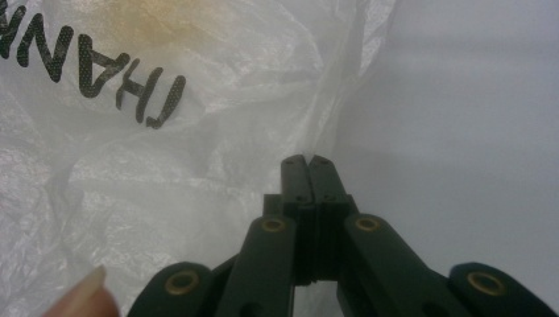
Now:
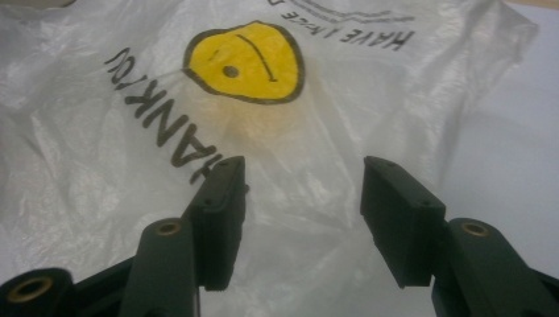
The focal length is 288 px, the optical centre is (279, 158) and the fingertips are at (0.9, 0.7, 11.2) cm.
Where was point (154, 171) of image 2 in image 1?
[70, 113]
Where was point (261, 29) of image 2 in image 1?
out of view
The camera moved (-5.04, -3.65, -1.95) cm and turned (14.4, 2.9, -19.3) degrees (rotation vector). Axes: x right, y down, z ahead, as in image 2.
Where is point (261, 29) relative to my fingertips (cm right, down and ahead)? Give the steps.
Match in image 1: out of view, so can't triangulate
Depth ≈ 25.6 cm
Right of the camera = (x − centre x) × depth ÷ focal length = (261 − 279) × 25.6 ÷ 288 = -1.6 cm
Down from the camera = (y − centre y) × depth ÷ focal length = (29 − 158) × 25.6 ÷ 288 = -11.5 cm
From the fingertips = (right, down, depth) − fingertips = (-1.6, -11.5, 25.6) − (0.9, 0.7, 11.2) = (-2.5, -12.2, 14.4) cm
Is that point where the fingertips would close? no
